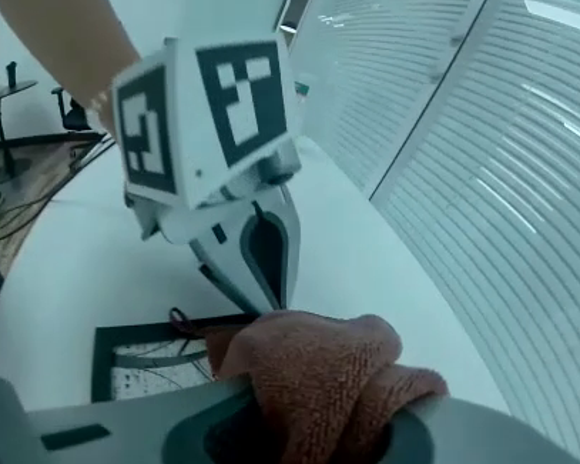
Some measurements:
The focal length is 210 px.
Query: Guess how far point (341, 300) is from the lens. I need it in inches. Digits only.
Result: 10.2
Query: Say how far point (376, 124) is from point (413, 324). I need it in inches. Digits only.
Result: 19.8
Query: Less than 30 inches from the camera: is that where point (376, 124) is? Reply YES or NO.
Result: YES
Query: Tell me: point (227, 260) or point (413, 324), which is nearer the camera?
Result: point (227, 260)
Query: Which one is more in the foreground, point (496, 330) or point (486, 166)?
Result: point (496, 330)
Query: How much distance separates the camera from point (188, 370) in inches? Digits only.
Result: 6.1
